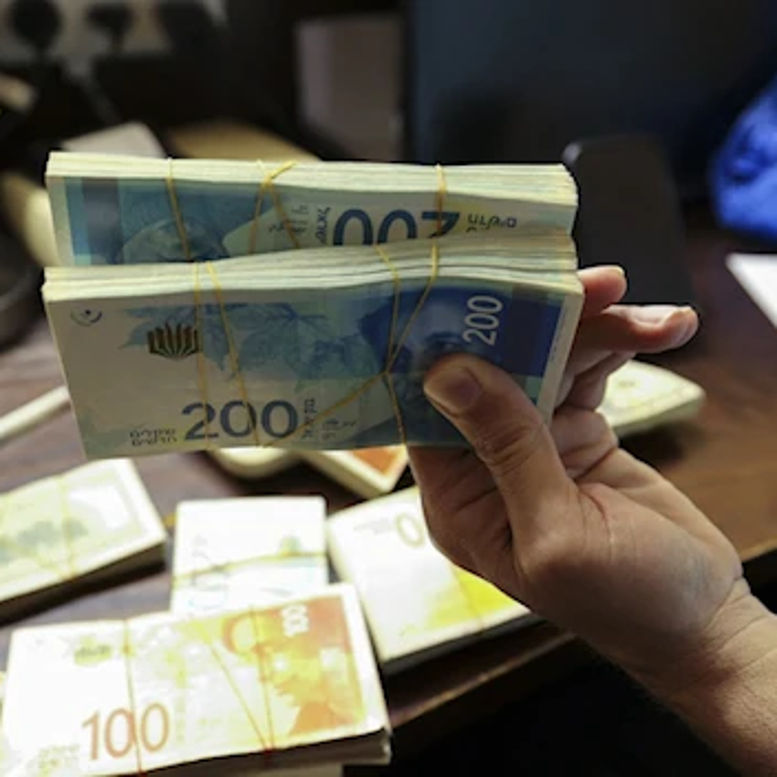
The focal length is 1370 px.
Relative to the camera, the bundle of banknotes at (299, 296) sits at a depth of 43.2 centimeters.
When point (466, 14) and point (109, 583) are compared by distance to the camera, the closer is point (109, 583).
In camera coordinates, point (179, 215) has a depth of 43.5 centimeters.
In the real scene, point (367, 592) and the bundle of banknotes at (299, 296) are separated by 13.7 centimeters, point to point.
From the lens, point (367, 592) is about 51.6 centimeters away.
